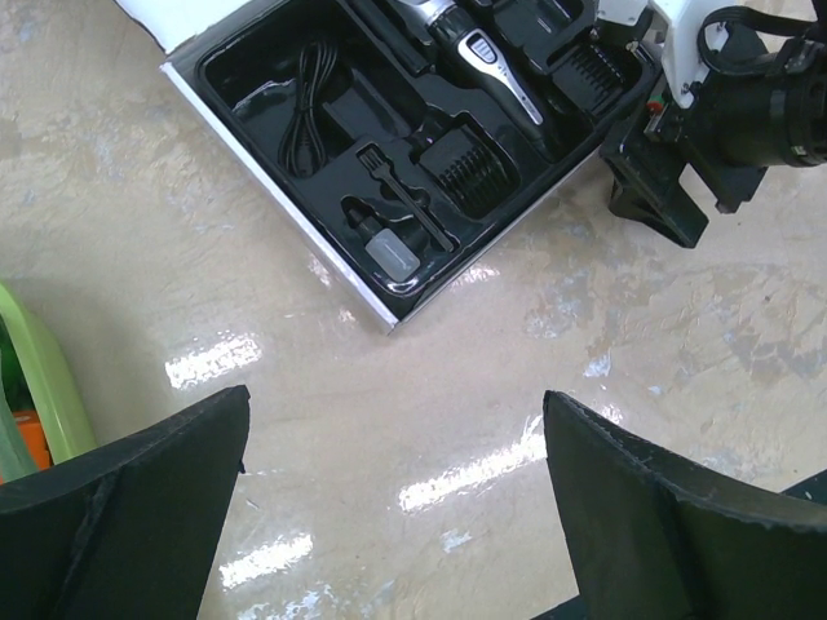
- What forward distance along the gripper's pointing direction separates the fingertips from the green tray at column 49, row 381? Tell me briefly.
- Estimated 60 millimetres.
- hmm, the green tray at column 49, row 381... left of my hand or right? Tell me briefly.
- Left, as far as I can tell.
